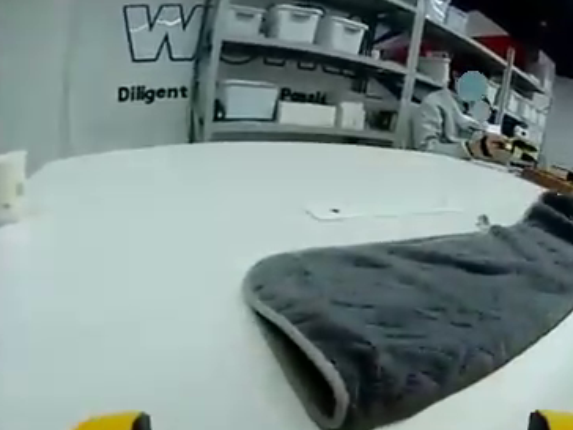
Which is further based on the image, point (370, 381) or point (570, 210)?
point (570, 210)

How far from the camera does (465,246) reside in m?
0.321

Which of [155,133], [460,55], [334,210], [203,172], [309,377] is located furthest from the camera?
[460,55]

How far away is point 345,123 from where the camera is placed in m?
2.600

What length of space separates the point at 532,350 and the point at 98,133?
2589 mm

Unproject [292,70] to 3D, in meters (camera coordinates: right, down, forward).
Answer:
(0.009, -1.229, 2.632)

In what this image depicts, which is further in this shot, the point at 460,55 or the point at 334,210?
the point at 460,55

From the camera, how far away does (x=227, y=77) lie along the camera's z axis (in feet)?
7.974

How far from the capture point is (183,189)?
0.464 m

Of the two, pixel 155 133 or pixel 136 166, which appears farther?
pixel 155 133

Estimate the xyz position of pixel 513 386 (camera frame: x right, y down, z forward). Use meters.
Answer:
(0.134, 0.098, 0.143)

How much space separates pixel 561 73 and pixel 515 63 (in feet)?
5.924

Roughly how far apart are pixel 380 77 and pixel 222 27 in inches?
71.97

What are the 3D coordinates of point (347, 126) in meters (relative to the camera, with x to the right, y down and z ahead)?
(0.468, -0.724, 2.608)

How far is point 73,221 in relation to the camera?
13.51 inches

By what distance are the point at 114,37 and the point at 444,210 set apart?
2.458 metres

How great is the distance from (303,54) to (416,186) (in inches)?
87.23

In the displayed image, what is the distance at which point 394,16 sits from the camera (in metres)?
2.480

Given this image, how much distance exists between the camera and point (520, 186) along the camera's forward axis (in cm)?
89.6

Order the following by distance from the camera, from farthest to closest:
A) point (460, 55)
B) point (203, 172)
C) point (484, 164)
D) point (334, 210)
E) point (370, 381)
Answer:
point (460, 55) → point (484, 164) → point (203, 172) → point (334, 210) → point (370, 381)

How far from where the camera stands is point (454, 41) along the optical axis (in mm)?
2682

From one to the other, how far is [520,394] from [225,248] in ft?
0.849

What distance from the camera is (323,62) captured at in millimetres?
2656
